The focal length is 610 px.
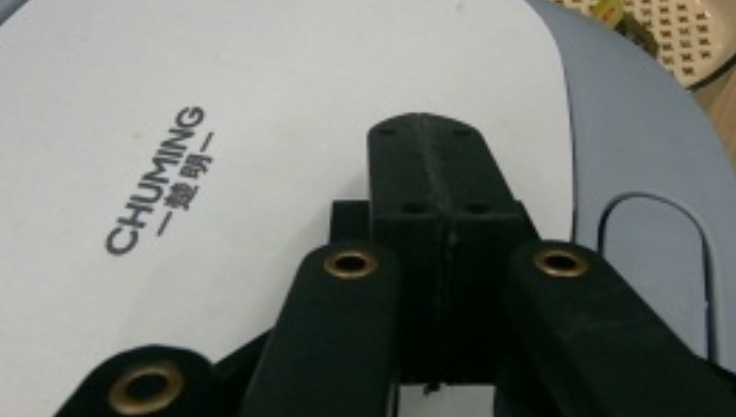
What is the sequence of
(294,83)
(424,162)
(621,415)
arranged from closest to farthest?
1. (621,415)
2. (424,162)
3. (294,83)

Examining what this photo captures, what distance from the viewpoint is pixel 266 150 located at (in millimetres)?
129

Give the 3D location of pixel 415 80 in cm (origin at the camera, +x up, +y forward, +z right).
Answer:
(2.8, 13.1, 1.0)

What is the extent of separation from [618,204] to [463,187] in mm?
46

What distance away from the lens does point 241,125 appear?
0.437 feet

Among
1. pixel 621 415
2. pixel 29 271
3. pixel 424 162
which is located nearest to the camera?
pixel 621 415

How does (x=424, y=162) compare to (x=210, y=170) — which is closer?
(x=424, y=162)

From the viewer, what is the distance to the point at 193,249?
0.385ft

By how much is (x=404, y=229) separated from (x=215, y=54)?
86 mm

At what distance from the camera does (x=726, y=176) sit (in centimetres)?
12.5

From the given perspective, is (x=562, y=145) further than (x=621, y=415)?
Yes

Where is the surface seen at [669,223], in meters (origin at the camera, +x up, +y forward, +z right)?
(-0.003, 0.117, 0.058)

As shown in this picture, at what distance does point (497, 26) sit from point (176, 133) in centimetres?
7.9

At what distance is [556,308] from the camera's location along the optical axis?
2.70 inches

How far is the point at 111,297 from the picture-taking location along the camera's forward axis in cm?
11.3

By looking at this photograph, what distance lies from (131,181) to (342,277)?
0.071 meters

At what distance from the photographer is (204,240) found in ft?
0.387

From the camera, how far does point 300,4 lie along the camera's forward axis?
6.10 inches

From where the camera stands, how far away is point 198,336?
0.309 ft

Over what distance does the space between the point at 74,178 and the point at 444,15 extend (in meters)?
0.093

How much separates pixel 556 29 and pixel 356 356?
113mm

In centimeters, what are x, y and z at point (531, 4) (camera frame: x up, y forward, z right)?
(5.2, 15.2, 4.1)

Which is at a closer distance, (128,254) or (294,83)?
(128,254)
